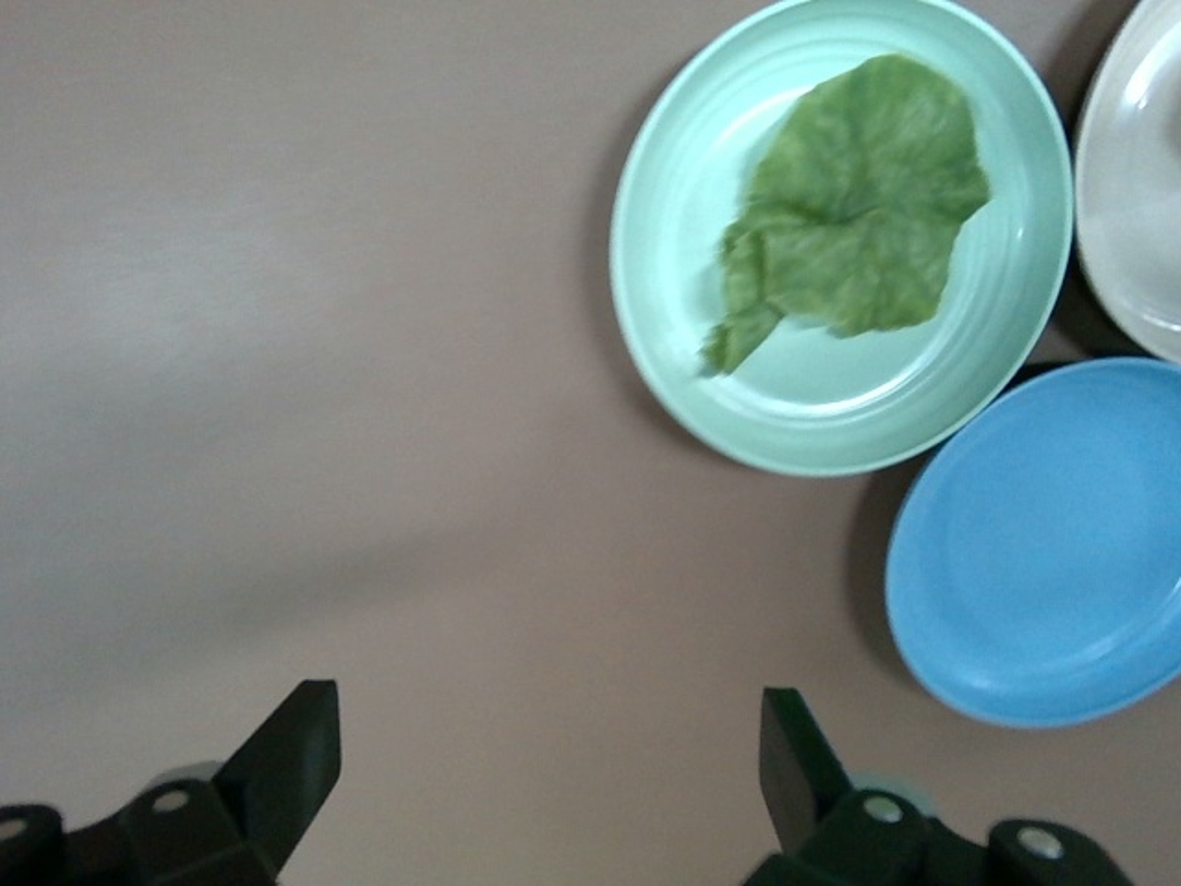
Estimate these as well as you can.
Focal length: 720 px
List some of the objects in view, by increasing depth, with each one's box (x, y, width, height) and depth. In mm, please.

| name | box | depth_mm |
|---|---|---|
| green lettuce leaf | [703, 55, 286, 318] | 307 |
| white plate | [1076, 0, 105, 362] | 321 |
| mint green plate | [611, 0, 463, 476] | 334 |
| blue plate | [886, 358, 295, 369] | 379 |

